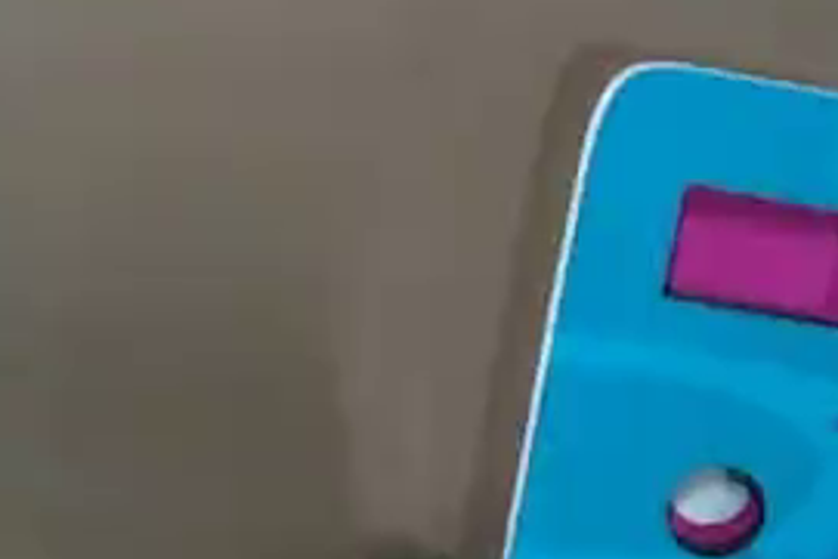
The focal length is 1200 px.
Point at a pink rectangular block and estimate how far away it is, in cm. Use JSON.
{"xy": [771, 257], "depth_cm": 14.6}
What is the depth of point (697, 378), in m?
0.15
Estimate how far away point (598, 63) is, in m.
0.15
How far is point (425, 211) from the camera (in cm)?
15.2
